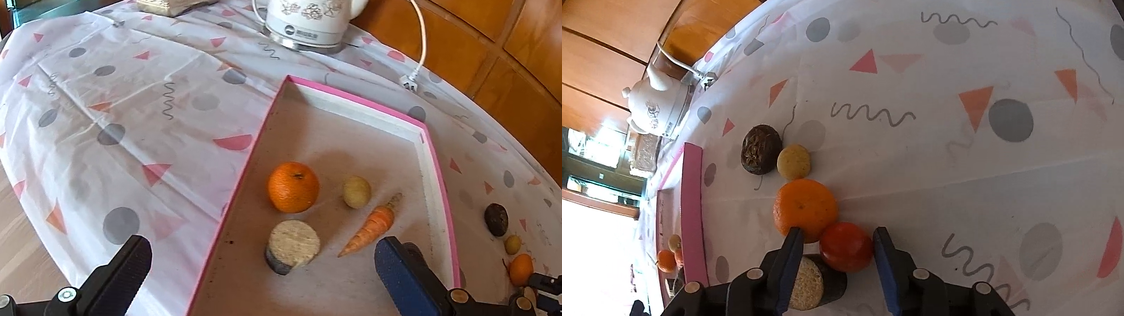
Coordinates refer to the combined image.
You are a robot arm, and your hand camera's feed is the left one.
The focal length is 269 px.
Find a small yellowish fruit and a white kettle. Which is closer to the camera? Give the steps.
Small yellowish fruit: pixel (356, 192), depth ≈ 21.0 cm
White kettle: pixel (308, 2), depth ≈ 36.8 cm
Compare the depths: 21.0 < 36.8
Closer to the camera: small yellowish fruit
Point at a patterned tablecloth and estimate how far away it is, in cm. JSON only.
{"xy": [112, 98], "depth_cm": 27.0}
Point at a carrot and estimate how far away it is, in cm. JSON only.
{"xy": [369, 226], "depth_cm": 19.6}
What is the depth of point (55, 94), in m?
0.259
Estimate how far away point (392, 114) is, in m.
0.295
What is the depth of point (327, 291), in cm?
16.9
